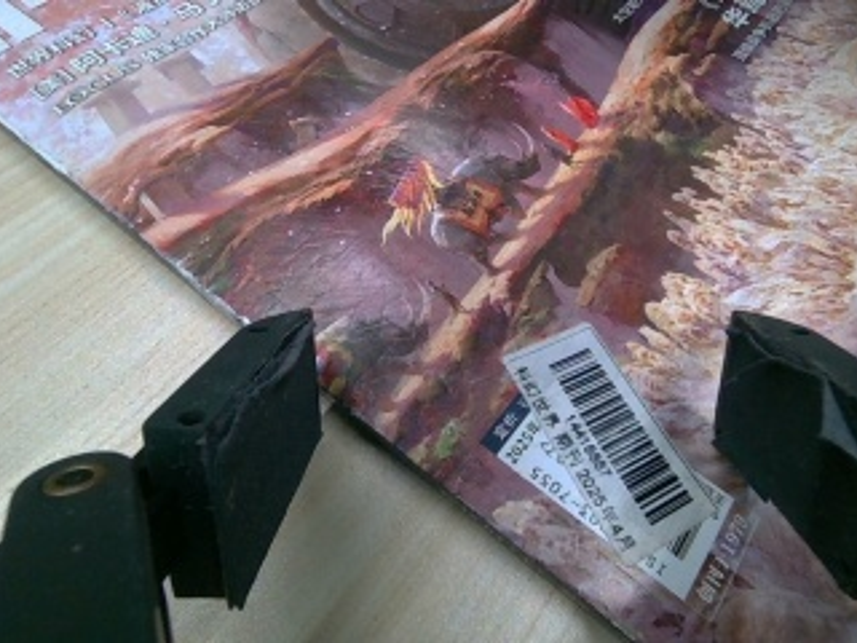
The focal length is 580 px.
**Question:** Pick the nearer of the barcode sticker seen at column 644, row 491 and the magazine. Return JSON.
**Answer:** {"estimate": "barcode sticker"}

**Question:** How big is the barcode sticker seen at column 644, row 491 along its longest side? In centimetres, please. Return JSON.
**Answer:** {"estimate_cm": 4.0}

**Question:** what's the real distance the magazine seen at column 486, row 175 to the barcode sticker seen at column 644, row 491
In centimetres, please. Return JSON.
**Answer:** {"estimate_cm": 7.3}

